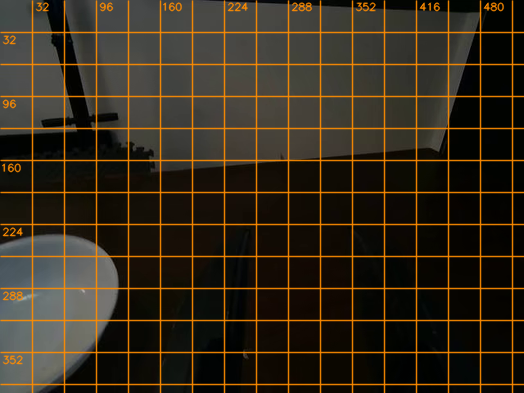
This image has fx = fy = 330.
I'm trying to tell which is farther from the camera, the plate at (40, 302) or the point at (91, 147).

point at (91, 147)

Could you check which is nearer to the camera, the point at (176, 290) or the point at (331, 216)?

point at (176, 290)

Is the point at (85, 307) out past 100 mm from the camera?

Yes.

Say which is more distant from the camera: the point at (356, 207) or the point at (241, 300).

point at (356, 207)

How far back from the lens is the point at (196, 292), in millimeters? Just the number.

76

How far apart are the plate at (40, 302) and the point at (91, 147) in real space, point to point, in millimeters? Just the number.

1034

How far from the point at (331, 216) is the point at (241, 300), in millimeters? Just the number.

387

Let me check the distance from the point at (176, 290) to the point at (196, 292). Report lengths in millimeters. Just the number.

259

